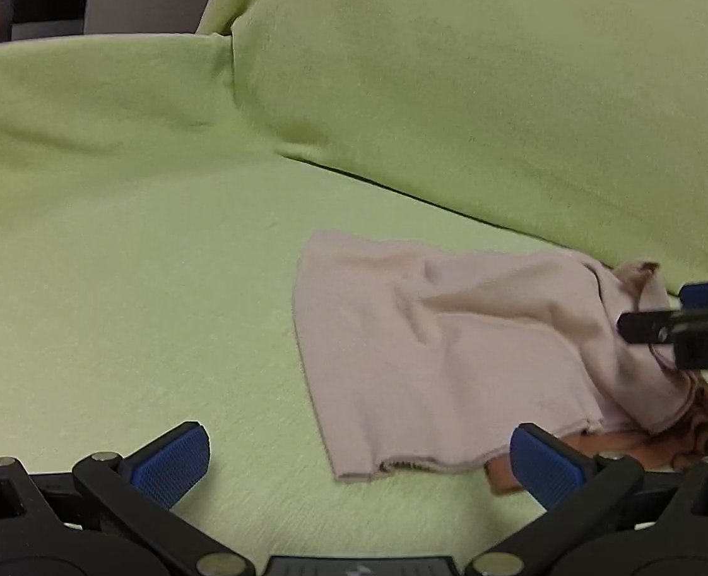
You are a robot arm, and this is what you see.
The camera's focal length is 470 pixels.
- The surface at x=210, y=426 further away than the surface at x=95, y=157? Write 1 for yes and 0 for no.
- 0
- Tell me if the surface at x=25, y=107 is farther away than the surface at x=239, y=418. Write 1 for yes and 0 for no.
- 1
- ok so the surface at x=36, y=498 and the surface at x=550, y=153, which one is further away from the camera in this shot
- The surface at x=550, y=153
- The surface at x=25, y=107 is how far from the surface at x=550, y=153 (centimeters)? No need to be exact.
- 54 centimetres
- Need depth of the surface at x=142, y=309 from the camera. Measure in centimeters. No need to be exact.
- 24 centimetres
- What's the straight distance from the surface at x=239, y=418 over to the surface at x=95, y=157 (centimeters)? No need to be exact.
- 41 centimetres
